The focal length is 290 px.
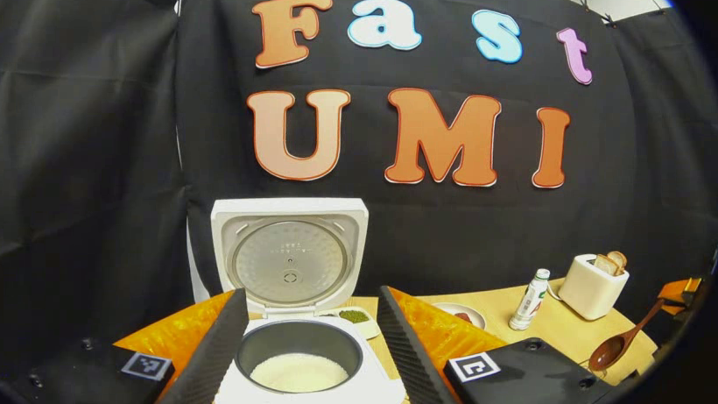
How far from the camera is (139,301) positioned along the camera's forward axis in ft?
1.994

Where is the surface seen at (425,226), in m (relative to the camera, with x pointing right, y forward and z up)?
(0.214, 0.873, -0.090)

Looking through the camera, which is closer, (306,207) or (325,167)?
(306,207)

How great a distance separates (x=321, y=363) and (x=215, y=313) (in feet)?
1.604

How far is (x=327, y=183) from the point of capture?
33.70 inches

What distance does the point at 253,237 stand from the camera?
15.75 inches

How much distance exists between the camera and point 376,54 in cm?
75.3

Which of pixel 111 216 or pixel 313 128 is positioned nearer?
pixel 111 216

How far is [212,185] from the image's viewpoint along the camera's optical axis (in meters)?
0.882

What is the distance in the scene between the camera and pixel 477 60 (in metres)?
0.744

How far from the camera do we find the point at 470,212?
2.812 feet

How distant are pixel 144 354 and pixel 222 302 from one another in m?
0.066

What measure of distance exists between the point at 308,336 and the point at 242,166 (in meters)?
0.660

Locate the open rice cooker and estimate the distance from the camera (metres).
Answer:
(299, 351), 0.515 metres

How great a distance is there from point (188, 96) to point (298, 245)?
0.783 metres

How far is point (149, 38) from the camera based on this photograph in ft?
1.864

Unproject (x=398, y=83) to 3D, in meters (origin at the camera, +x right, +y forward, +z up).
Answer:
(0.133, 0.773, 0.399)

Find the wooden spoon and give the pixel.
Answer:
(614, 346)

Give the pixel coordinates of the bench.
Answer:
(540, 315)

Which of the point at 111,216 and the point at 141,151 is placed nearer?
the point at 111,216
